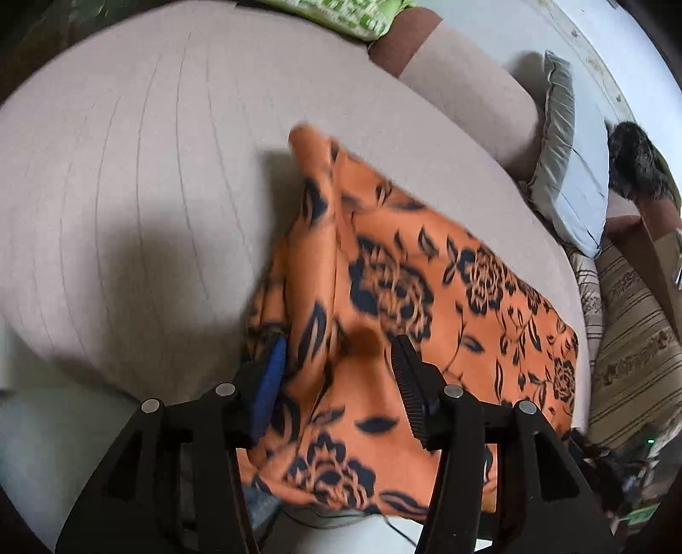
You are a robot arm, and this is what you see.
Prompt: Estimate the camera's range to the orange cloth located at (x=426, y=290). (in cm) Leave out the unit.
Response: 18.3

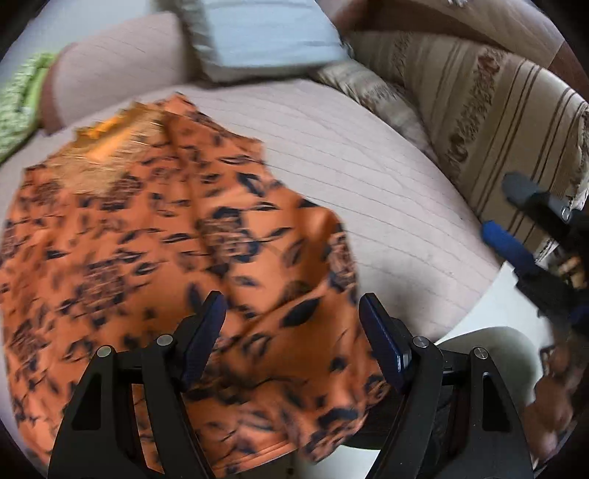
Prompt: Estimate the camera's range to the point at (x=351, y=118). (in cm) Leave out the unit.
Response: 40.4

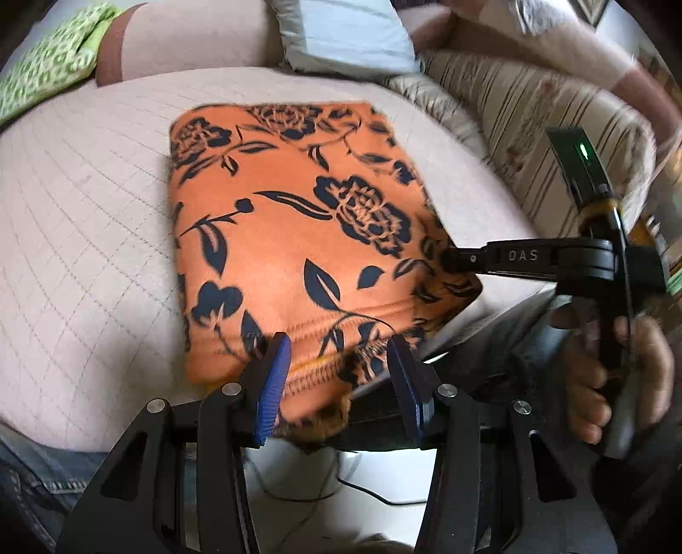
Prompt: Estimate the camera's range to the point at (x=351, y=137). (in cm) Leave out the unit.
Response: 22.1

